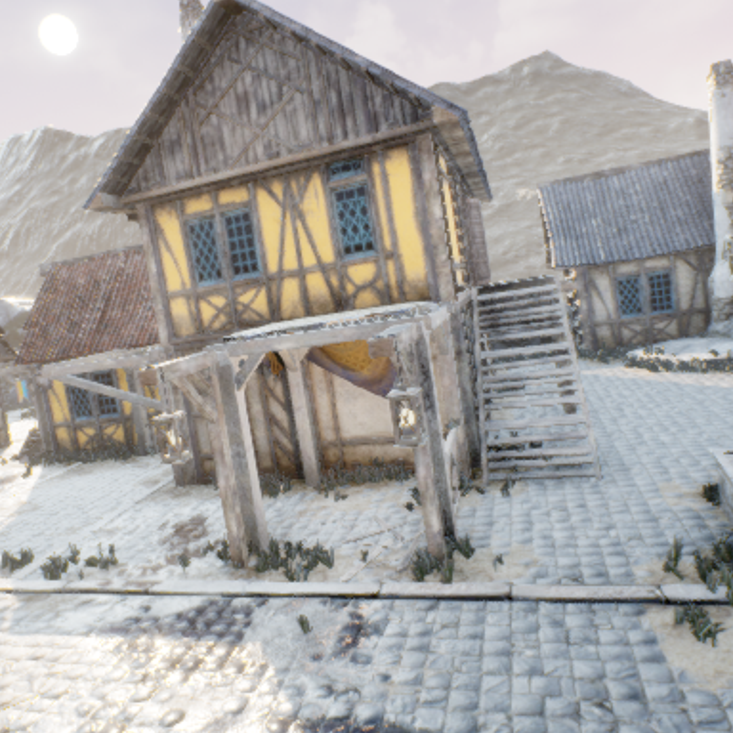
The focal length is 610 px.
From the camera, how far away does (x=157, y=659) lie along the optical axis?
6.38 metres

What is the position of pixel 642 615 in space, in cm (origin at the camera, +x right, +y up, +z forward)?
(258, -235, 630)

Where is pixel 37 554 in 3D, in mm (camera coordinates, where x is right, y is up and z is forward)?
(-5528, -3120, 9763)

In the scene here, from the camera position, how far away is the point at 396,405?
20.6 feet

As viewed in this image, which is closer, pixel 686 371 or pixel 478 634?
pixel 478 634

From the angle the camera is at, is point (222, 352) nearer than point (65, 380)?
Yes

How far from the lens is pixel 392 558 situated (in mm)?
8118

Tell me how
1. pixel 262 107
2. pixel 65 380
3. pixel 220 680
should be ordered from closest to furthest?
pixel 220 680, pixel 262 107, pixel 65 380

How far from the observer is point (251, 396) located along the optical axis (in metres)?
11.9

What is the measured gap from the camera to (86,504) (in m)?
12.2

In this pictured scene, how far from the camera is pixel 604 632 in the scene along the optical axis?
20.0 ft

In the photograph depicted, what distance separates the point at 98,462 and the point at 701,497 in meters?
13.6

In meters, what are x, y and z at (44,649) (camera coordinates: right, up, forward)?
(-3.73, -3.25, 6.79)

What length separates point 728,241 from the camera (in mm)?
7726

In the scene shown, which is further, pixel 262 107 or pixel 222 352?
pixel 262 107

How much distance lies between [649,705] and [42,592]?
744 centimetres

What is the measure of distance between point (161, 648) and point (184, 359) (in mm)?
3224

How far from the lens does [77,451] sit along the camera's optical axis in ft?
54.9

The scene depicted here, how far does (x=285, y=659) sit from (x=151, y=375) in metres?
3.28

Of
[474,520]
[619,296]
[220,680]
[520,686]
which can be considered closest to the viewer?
[520,686]

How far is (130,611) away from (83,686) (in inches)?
56.9

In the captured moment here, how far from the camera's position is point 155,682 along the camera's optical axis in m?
5.98

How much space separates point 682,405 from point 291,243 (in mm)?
8830
